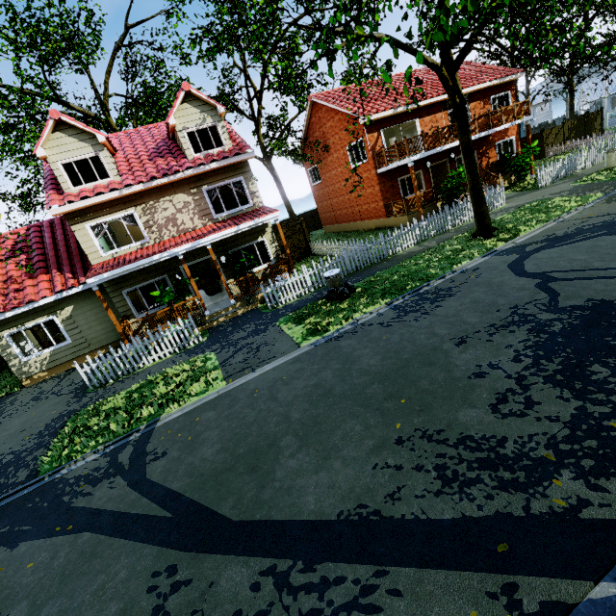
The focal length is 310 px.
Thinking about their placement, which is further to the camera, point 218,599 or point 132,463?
point 132,463

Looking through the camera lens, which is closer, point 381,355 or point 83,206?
point 381,355

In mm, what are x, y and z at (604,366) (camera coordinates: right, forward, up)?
(4557, 4727, -894)

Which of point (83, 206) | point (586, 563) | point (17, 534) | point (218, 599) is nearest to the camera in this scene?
point (586, 563)

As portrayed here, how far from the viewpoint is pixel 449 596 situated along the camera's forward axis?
2877 mm

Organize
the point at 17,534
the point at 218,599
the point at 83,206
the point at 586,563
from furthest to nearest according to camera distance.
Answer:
the point at 83,206 > the point at 17,534 > the point at 218,599 > the point at 586,563

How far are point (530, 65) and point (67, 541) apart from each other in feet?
122

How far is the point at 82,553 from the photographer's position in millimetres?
4668

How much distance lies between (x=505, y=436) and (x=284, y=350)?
5876 millimetres

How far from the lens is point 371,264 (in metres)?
14.2

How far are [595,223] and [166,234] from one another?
1632 cm

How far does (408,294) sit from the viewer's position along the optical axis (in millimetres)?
9844

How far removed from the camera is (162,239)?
45.5 ft

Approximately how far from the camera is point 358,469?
4461mm

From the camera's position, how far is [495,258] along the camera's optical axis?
10.3 meters

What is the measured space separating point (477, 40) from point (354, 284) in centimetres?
797

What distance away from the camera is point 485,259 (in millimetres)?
10539

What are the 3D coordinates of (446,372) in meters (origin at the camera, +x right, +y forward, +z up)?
(2.60, 5.79, -1.20)

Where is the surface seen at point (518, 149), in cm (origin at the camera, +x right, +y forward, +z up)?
(1596, 2338, 1202)

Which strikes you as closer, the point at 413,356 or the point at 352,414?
the point at 352,414

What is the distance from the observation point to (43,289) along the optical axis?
1312cm

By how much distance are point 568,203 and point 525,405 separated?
12.9 metres

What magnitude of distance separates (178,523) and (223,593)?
4.78 feet
